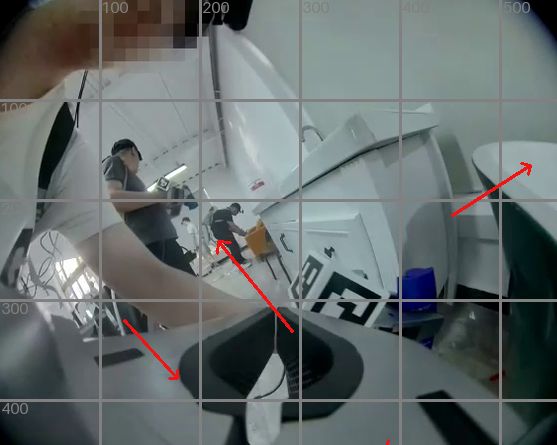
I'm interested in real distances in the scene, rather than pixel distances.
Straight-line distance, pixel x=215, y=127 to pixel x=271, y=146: 7.3 ft.
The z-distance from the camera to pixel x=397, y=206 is 0.7 ft.
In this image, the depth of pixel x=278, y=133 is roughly 4.0 ft.
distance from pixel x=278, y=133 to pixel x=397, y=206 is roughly 4.2 ft
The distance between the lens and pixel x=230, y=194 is 14.1 ft.
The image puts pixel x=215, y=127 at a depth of 9.2 ft.
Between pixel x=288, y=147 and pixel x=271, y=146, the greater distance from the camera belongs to pixel x=271, y=146.
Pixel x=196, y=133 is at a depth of 9.3 ft.
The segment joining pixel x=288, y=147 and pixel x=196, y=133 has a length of 9.3 ft.
